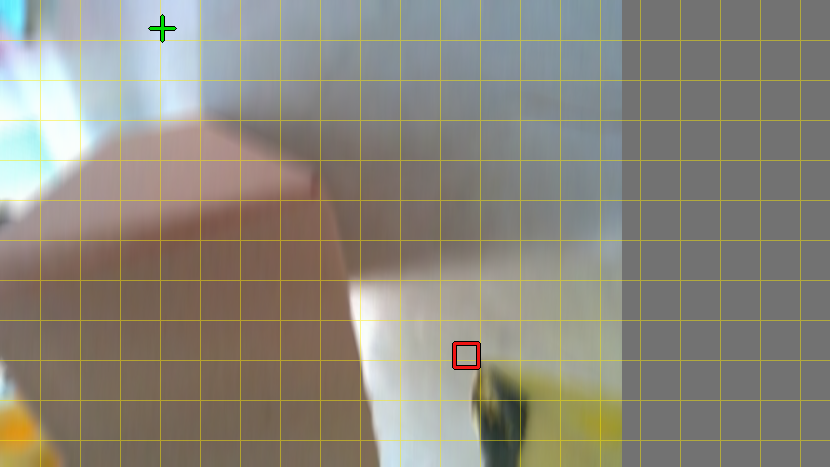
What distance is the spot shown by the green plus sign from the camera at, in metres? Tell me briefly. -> 0.173 m.
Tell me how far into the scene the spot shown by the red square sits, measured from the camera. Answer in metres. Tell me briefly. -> Maybe 0.121 m.
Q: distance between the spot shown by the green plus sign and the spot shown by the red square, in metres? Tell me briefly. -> Best guess: 0.177 m.
